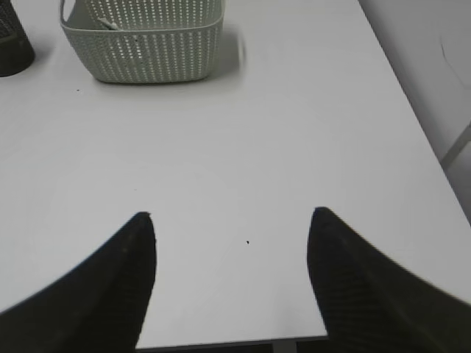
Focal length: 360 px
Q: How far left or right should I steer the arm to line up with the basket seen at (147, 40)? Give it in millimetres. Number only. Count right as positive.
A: -96
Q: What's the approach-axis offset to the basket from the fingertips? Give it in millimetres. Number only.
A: 359
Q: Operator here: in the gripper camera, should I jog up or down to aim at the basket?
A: up
